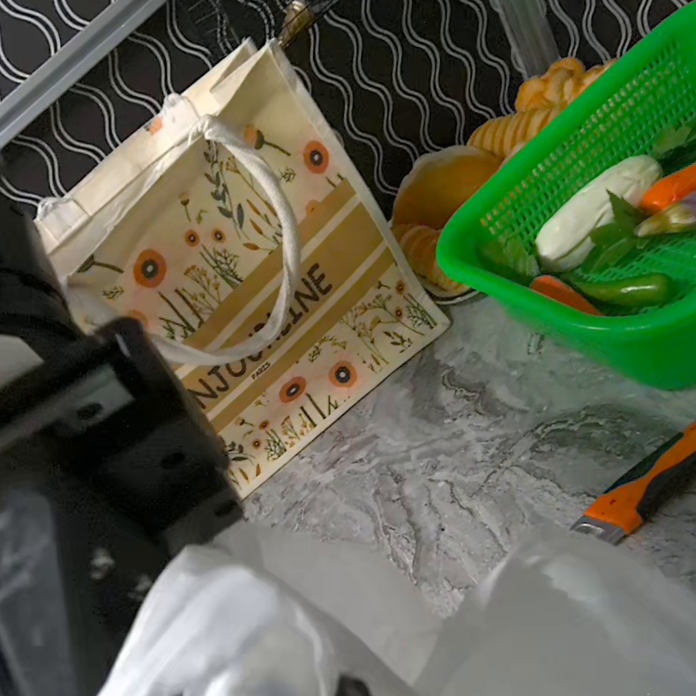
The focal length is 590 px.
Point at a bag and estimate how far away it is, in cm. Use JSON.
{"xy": [220, 228], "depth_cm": 51.4}
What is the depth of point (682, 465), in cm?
36.7
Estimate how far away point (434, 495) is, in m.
0.479
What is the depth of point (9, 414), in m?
0.137
